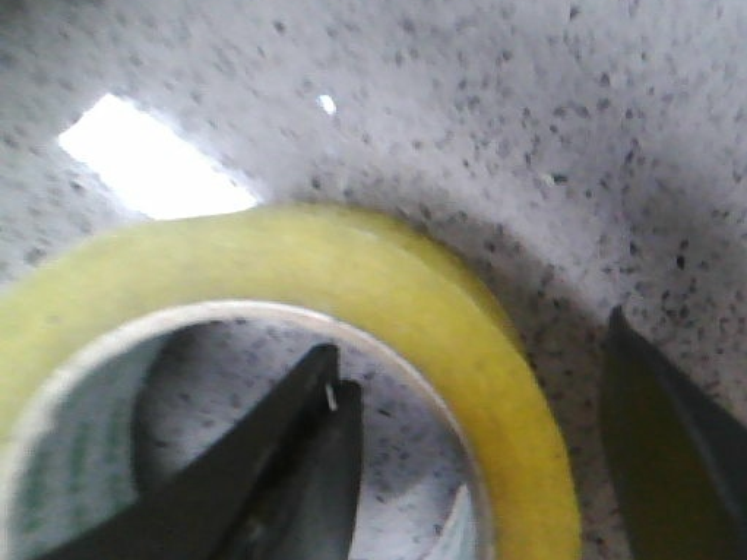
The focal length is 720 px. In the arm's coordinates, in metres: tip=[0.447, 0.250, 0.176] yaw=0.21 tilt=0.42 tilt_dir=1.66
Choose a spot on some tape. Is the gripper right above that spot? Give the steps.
Tape: at (355, 266)
Where the gripper would land: (481, 392)
Gap right in the picture: about -0.020 m
Gap up in the picture: about 0.021 m
Picture right, in the arm's axes = (cos(yaw), sin(yaw)) = (cos(0.21), sin(0.21)) = (0.978, 0.208)
Picture up, in the arm's axes = (-sin(yaw), cos(yaw)) = (-0.208, 0.978)
Move = gap right * picture right + gap up * picture up = -0.020 * (0.978, 0.208) + 0.021 * (-0.208, 0.978) = (-0.024, 0.016) m
Target = tip + move = (0.447, 0.250) + (-0.024, 0.016) = (0.423, 0.266) m
Distance to move = sqrt((-0.024)^2 + 0.016^2) = 0.029 m
Lined up (within 0.02 m)? 0.029 >= 0.02, so no
